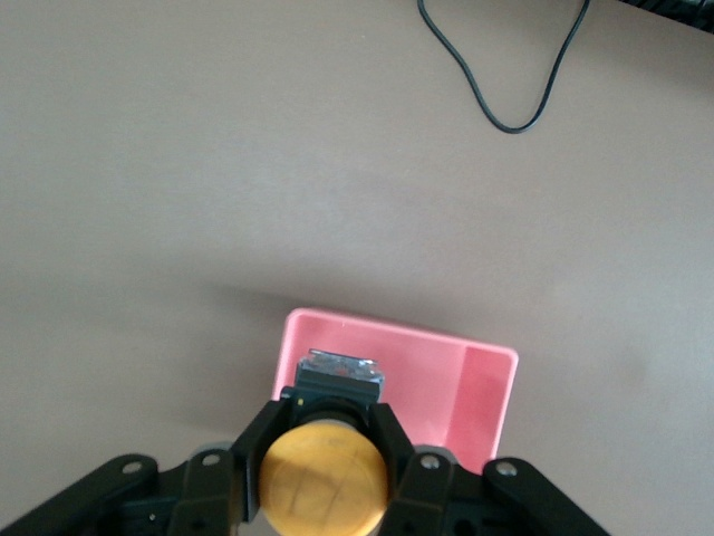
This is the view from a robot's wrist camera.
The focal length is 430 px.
How far does the camera sit from the pink-red box @ 441,374?
That's 0.335 m.
Need the closer of pixel 339,514 and pixel 536,245 to the camera.
Pixel 339,514, by the look of it.
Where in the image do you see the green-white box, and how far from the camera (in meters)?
I'd need a view that shows the green-white box, and this one doesn't.
